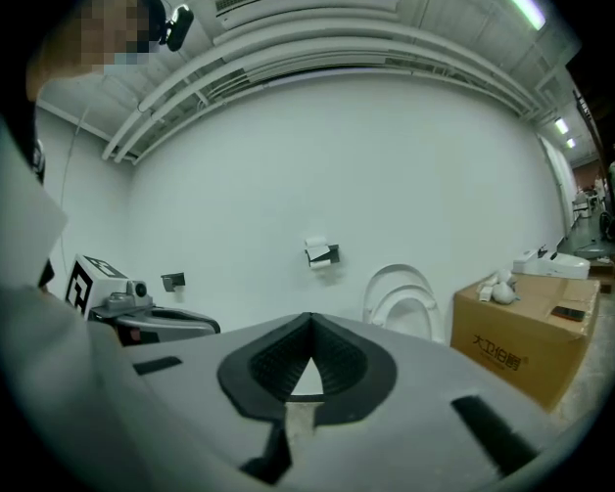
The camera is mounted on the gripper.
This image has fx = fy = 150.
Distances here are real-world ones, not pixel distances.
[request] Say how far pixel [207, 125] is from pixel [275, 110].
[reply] approx. 67.9 centimeters
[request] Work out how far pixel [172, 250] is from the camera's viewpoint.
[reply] approx. 96.0 centimeters
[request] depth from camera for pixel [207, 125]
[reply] approx. 96.7 centimeters
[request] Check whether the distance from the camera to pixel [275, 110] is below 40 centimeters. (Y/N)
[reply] N
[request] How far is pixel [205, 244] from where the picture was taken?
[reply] approx. 91.8 centimeters
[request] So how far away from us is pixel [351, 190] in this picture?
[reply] approx. 81.4 centimeters
